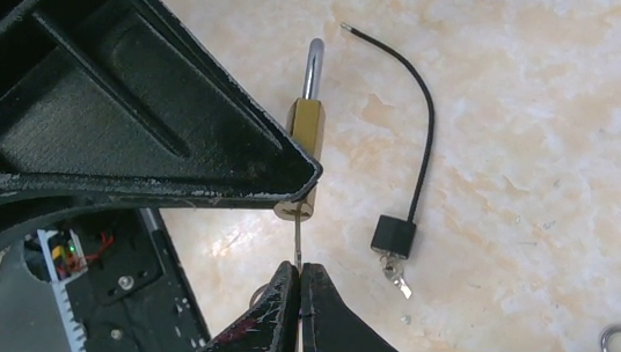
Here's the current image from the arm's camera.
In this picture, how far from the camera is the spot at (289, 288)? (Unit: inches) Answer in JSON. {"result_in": 4.6}
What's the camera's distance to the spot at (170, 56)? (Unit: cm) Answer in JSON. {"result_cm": 13.6}
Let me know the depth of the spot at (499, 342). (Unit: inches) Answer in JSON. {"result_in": 15.6}
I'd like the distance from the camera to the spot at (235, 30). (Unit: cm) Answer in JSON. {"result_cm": 57.8}
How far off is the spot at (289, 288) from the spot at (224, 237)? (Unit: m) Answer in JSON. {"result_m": 0.384}
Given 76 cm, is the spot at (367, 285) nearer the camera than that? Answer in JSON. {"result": true}
